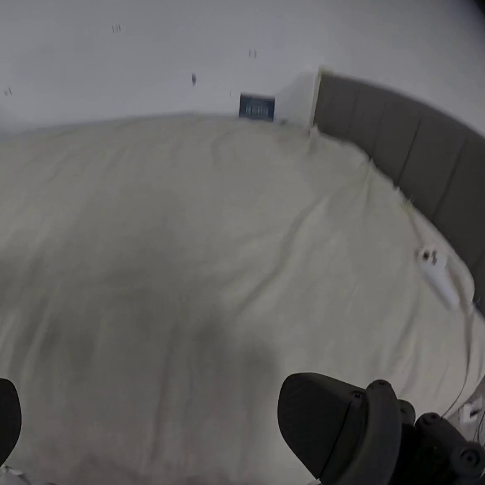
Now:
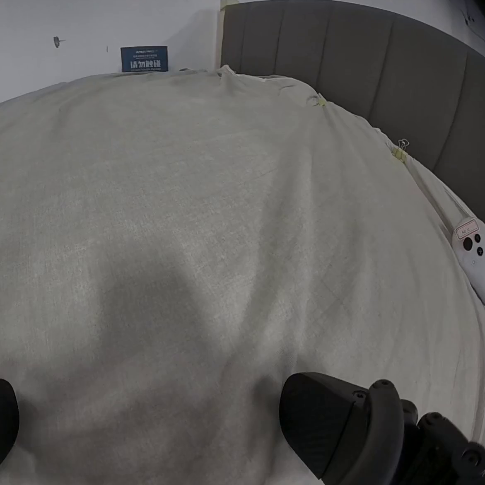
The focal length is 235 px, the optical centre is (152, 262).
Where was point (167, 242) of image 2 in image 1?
[264, 212]
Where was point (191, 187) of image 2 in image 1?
[275, 199]
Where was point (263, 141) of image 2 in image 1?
[313, 187]
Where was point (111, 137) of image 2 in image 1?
[242, 169]
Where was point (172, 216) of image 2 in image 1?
[267, 205]
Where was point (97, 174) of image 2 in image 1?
[238, 185]
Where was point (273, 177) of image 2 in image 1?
[310, 202]
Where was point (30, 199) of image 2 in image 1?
[211, 186]
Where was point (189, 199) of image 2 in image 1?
[273, 202]
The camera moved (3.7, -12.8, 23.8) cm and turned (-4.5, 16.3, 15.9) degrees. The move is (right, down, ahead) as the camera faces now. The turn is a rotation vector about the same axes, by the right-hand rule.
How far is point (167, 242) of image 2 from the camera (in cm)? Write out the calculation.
Match in image 1: (264, 212)
Lens distortion: too large to triangulate
Depth by eye ≈ 12.6 cm
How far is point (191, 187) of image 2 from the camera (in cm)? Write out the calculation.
Match in image 1: (275, 199)
Lens distortion: too large to triangulate
Depth by eye ≈ 15.4 cm
